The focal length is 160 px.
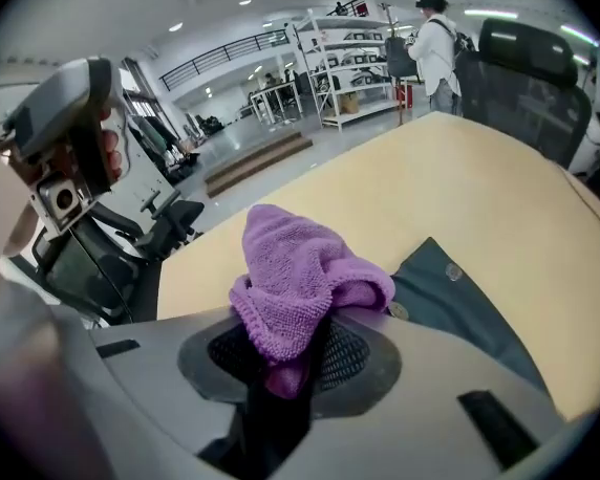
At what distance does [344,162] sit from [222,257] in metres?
0.299

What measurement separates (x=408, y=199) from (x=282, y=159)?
93.92 inches

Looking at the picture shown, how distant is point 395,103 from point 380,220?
13.076 ft

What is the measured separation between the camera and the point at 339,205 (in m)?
0.238

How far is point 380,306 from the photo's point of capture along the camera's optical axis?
94 mm

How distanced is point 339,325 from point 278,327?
30 mm

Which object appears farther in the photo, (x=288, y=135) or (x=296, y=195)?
(x=288, y=135)

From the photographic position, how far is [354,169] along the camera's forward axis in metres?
0.286

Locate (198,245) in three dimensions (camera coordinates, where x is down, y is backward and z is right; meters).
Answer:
(0.014, -0.277, -0.196)

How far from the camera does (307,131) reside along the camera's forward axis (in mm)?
2613

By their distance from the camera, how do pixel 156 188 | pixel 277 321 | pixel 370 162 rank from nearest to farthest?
pixel 277 321 < pixel 370 162 < pixel 156 188

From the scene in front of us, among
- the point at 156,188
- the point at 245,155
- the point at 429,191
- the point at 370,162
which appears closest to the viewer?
the point at 429,191

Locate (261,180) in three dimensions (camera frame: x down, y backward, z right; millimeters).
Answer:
(-824, -2076, -534)

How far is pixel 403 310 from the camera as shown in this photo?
0.111 metres

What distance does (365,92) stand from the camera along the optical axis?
268.5 cm

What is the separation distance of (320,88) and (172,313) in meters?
3.365

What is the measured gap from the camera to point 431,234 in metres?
0.166

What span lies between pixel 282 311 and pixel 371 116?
359.9cm

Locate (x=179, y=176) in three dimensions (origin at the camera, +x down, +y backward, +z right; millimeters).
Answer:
(-1317, -2723, -2574)

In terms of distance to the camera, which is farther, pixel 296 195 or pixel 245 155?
pixel 245 155

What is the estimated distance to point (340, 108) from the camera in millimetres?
2328

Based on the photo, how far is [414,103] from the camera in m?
2.456

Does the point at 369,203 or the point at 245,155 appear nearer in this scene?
the point at 369,203
